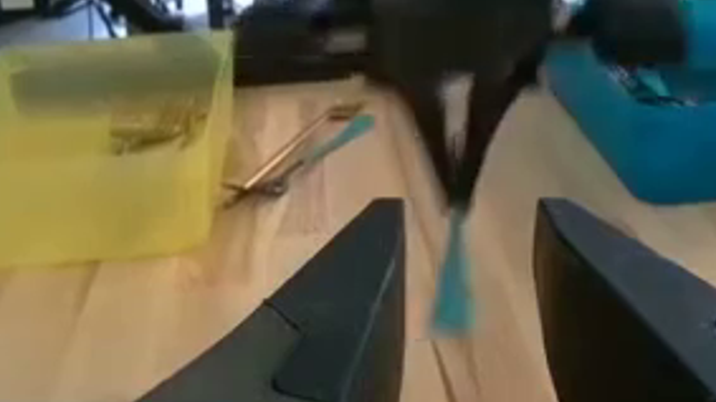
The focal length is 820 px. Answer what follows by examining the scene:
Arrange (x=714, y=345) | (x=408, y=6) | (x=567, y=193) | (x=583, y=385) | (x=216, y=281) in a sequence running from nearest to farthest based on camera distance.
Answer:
(x=714, y=345) → (x=583, y=385) → (x=408, y=6) → (x=216, y=281) → (x=567, y=193)

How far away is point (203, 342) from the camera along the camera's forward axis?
0.409 meters

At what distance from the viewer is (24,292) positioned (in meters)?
0.460

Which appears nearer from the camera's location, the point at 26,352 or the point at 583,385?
the point at 583,385

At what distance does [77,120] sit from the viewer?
2.198ft

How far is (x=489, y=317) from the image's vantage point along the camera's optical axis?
0.409 metres

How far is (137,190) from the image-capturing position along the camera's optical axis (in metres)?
0.467

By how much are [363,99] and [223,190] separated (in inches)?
7.27

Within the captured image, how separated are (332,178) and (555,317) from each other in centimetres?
46.9

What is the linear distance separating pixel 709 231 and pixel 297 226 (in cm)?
24.3

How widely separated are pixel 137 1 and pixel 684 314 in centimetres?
71.9

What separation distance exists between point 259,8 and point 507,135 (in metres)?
0.312

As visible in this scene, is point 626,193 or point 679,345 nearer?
point 679,345

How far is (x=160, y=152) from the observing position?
1.510 ft

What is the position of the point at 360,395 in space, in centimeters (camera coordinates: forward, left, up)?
(6.3, 0.0, -1.4)

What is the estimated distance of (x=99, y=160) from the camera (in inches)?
17.90

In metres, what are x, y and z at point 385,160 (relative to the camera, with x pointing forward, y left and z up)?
(0.582, -0.021, 0.030)

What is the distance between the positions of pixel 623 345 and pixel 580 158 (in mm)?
505

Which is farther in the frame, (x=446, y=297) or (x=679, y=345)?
(x=446, y=297)

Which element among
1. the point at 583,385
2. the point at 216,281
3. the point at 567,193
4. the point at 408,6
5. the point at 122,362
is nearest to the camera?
the point at 583,385

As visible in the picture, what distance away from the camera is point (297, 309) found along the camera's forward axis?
0.244ft

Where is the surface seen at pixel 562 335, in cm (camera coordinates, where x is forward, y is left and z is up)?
(9.4, -2.3, -1.5)

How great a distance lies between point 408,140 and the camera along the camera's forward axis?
2.005ft
